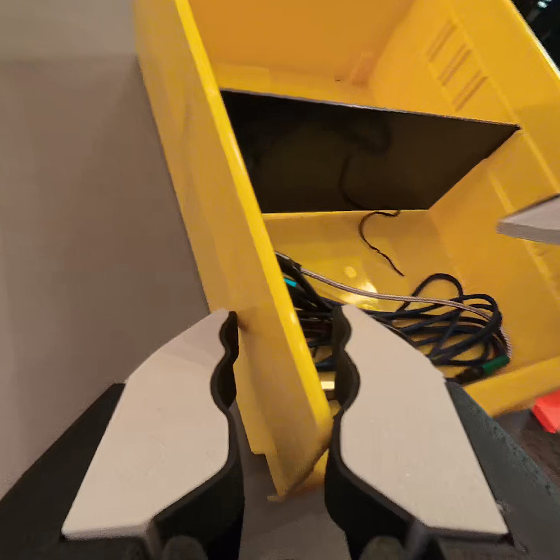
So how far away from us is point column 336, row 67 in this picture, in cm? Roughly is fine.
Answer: 33
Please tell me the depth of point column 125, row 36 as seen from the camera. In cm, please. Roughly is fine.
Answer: 28
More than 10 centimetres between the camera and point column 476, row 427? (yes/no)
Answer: No
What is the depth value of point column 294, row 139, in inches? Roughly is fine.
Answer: 8
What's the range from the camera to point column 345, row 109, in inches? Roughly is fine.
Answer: 7
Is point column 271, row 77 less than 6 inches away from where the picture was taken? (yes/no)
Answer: No
